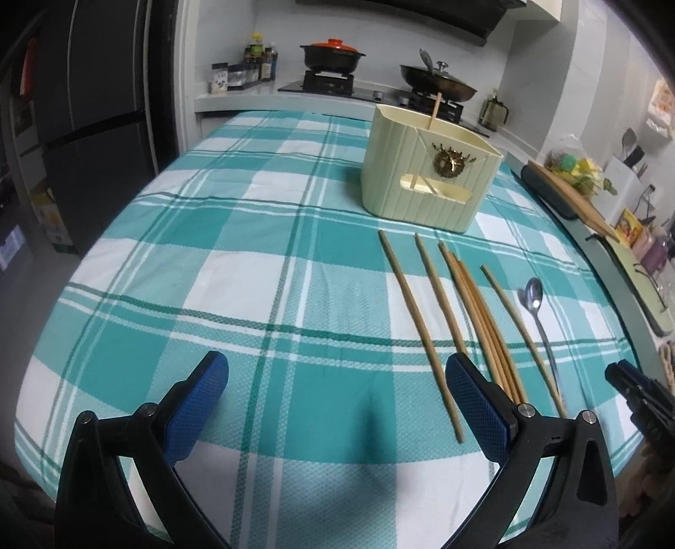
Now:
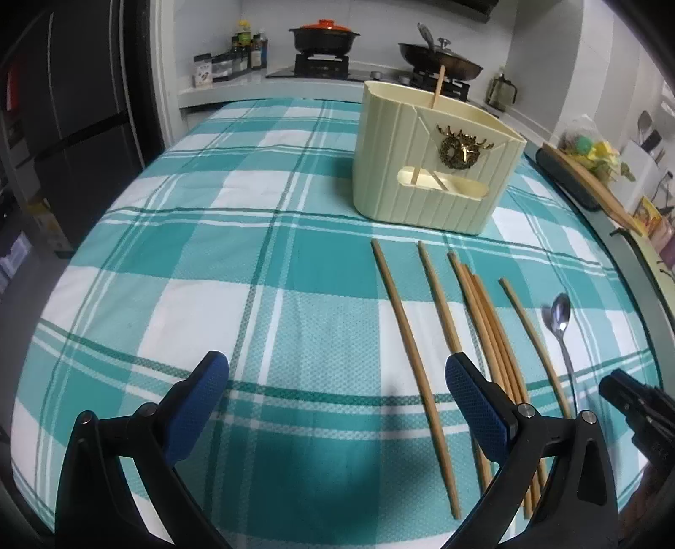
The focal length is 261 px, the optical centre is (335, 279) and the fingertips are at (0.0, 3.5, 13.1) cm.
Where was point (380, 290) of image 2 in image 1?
[386, 266]
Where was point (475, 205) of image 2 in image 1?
[460, 207]
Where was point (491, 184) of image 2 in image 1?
[473, 190]
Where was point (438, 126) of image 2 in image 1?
[433, 143]
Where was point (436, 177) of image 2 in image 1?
[430, 183]
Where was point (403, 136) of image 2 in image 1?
[406, 151]
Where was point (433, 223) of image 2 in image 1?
[426, 221]
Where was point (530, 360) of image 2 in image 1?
[508, 326]
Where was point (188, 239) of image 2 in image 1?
[226, 221]
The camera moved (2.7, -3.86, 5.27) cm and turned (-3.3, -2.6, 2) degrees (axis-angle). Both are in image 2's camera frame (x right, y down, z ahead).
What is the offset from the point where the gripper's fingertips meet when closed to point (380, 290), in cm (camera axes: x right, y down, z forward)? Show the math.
In image 1: (386, 266)
Lens distortion: small
Corrected for the turn = (386, 266) rotated by (3.3, 2.6, -2) degrees = (398, 249)
Shift in y = 249 - 290 = -41 px
Pixels from centre = 249 - 279 = -30 px
Depth = (focal length × move down - pixels from centre × move ahead) / shift = (261 × (-3.86) - (-30) × 5.27) / (-41) = (-1007.46 - (-158.1)) / (-41) = -849.36 / (-41) = 20.7 cm
Right of the camera = (x - centre x) × depth / focal length = (380 - 335) × 20.7 / 261 = 3.6 cm
Down from the camera = (y - centre y) × depth / focal length = (290 - 279) × 20.7 / 261 = 0.9 cm
Offset = (right, down, depth) - fingertips = (3.6, 0.9, 20.7) - (0.0, 3.5, 13.1) = (3.6, -2.6, 7.6) cm
Between the fingers? no
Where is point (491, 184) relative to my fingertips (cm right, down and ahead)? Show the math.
In image 1: (473, 190)
Lens distortion: large, but it mostly cancels out here
Corrected for the turn = (473, 190) rotated by (3.3, 2.6, -2) degrees = (488, 165)
Shift in y = 165 - 184 = -19 px
Pixels from centre = 165 - 279 = -114 px
Depth = (focal length × move down - pixels from centre × move ahead) / shift = (261 × (-3.86) - (-114) × 5.27) / (-19) = (-1007.46 - (-600.78)) / (-19) = -406.68 / (-19) = 21.4 cm
Right of the camera ≈ 15.5 cm
Down from the camera ≈ -9.5 cm
Offset = (right, down, depth) - fingertips = (15.5, -9.5, 21.4) - (0.0, 3.5, 13.1) = (15.5, -13.0, 8.3) cm
Between the fingers? no
